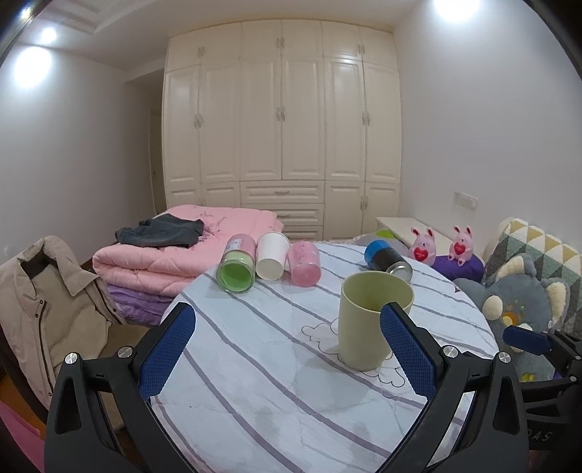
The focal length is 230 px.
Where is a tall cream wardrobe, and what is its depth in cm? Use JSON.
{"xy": [282, 127], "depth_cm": 184.4}
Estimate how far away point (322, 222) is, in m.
2.15
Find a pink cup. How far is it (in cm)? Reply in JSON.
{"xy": [304, 260], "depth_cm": 39.0}
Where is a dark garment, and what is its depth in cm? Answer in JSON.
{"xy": [162, 233], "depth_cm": 98.7}
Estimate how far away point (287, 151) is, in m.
1.92
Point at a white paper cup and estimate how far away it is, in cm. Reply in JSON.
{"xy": [271, 251], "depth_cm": 42.0}
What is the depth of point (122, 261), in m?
0.87
